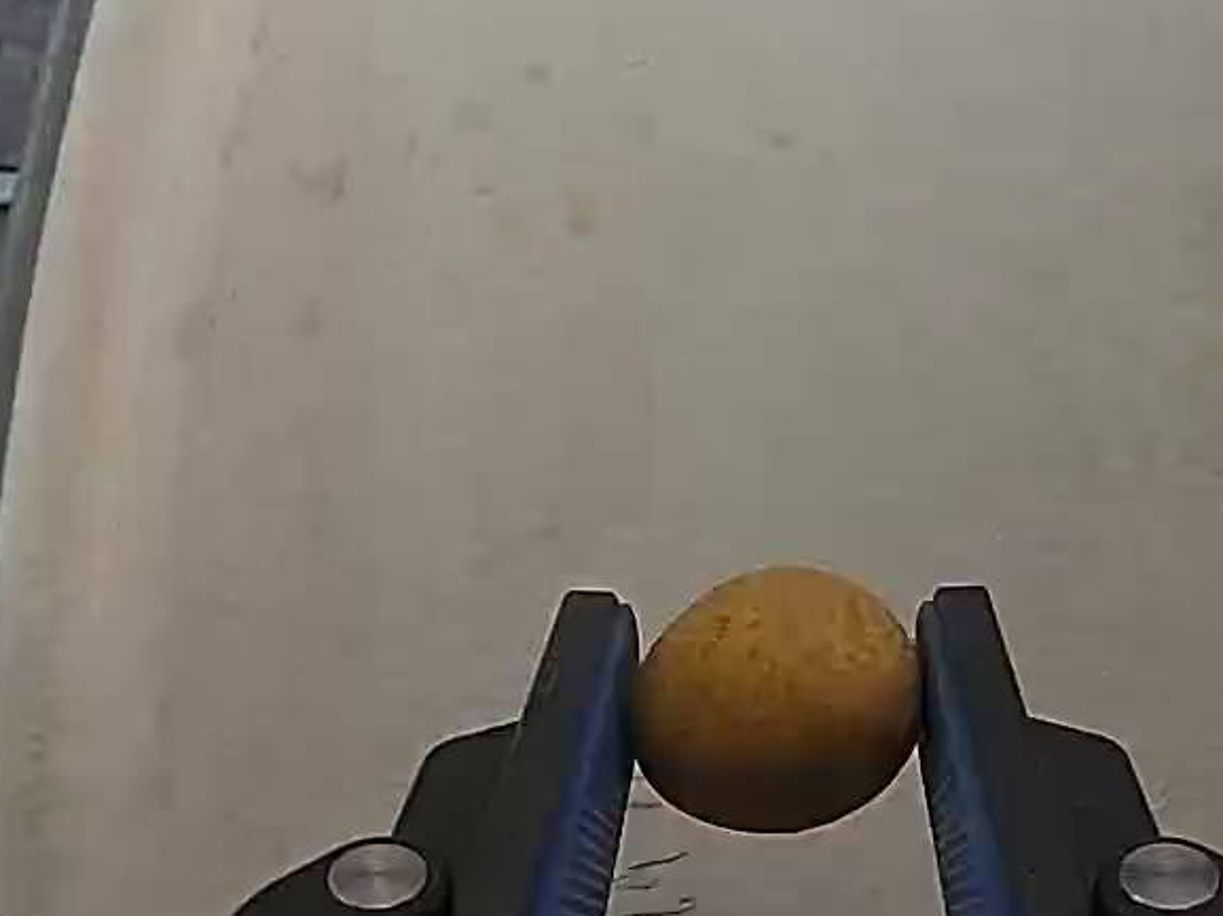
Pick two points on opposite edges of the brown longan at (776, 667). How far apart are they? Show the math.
True size: about 2.3 cm
Opposite edges: (776, 565), (776, 834)
Apparent size = 834 - 565 = 269 px
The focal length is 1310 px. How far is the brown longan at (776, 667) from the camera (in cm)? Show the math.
Distance = focal length * true size / apparent size = 1310 * 2.3 / 269 = 11.2 cm
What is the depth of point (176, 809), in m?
0.169
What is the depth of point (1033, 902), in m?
0.076
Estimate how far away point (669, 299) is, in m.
0.176
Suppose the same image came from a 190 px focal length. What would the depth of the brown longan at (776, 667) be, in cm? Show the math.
Distance = focal length * true size / apparent size = 190 * 2.3 / 269 = 1.6 cm
